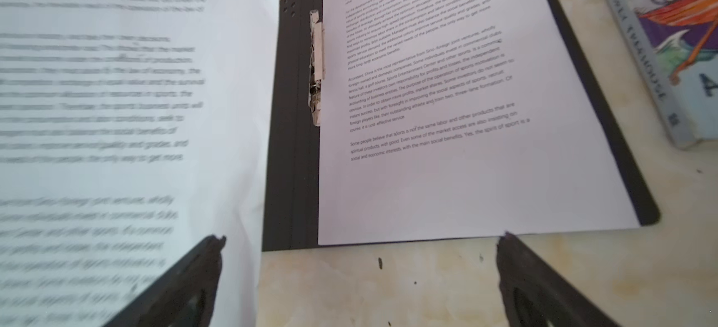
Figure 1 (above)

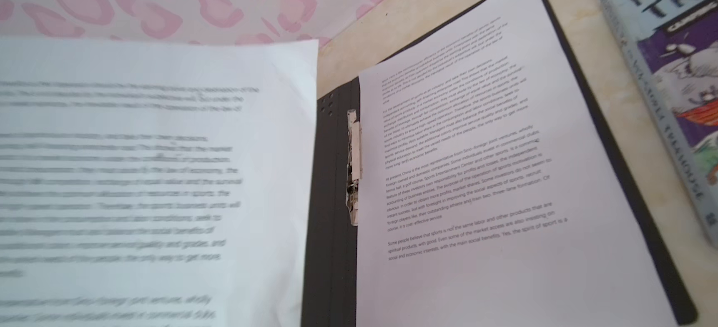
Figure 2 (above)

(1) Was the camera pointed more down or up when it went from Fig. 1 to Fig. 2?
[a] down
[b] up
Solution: b
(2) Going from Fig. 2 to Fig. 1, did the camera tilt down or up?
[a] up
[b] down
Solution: b
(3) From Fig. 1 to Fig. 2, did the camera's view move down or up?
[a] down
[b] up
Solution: b
